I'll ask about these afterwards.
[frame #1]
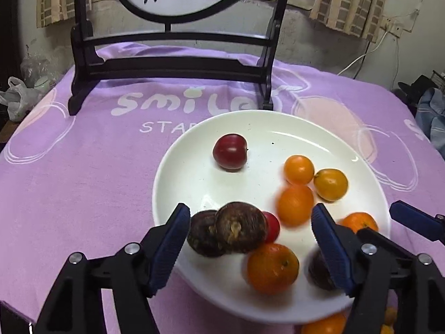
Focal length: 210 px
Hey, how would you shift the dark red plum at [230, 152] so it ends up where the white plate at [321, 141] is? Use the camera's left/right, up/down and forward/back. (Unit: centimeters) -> 12.2 centimetres right, 1.6 centimetres up and 5.9 centimetres forward
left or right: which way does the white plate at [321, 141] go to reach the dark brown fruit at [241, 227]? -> left
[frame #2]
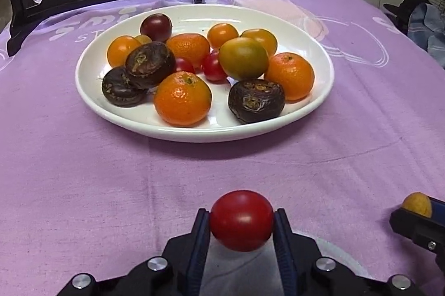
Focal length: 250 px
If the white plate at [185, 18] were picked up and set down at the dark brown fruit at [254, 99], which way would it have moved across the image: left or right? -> right
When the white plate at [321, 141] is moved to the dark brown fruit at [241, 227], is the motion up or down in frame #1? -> down
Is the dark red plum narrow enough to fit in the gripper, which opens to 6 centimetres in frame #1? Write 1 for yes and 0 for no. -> 1
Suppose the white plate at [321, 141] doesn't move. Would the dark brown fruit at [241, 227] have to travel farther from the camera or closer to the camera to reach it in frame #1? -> farther
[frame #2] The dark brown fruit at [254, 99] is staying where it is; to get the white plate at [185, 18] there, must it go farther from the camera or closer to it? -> closer
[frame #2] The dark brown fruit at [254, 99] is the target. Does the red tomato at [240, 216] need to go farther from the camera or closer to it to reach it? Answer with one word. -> farther
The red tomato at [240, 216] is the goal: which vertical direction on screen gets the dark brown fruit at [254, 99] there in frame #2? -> down
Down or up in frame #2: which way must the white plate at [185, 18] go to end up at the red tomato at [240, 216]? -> down
